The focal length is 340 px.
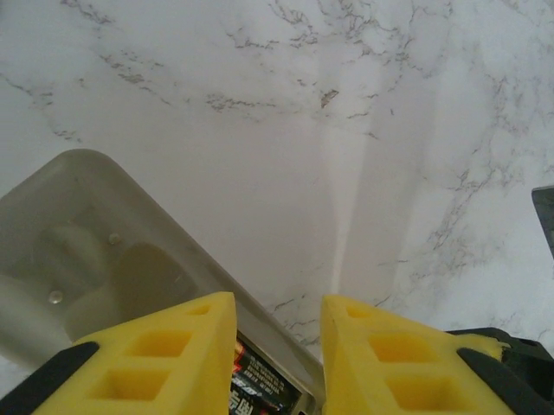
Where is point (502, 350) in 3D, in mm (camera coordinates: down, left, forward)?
(54, -84, 124)

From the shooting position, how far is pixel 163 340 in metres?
0.071

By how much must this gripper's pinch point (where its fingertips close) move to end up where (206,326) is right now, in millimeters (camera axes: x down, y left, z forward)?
(-4, 16, -24)

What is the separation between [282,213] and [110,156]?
2.65 inches

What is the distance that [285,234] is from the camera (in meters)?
0.140

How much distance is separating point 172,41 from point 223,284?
0.085m

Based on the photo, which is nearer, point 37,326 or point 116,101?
point 37,326

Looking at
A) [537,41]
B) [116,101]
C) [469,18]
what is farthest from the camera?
[537,41]

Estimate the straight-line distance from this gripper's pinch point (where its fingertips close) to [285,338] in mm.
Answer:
27

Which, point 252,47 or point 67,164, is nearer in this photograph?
point 67,164

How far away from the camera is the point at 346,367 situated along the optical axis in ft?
0.213

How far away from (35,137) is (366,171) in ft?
0.452

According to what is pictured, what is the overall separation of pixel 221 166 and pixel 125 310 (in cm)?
6.0

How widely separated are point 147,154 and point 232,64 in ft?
0.163

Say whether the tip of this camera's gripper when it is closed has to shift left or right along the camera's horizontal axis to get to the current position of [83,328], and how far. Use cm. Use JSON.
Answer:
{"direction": "left", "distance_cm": 4.7}

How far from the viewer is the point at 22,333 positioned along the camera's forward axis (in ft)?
0.241

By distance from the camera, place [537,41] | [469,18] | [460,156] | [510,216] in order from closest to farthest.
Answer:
[460,156], [469,18], [510,216], [537,41]

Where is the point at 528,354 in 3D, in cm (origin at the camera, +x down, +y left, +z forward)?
(5.4, -9.2, 12.2)

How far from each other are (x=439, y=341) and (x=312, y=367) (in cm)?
6.6

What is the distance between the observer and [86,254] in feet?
0.264

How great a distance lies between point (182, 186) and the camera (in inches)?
4.57

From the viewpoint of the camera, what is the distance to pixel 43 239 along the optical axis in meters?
0.076

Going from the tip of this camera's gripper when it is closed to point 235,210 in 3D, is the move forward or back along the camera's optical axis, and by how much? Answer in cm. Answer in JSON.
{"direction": "forward", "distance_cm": 3.2}

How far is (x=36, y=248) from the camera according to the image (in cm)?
7.5

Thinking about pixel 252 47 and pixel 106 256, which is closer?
pixel 106 256

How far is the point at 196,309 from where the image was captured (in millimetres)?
81

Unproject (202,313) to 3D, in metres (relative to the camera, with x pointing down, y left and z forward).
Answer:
(0.025, 0.017, 0.080)
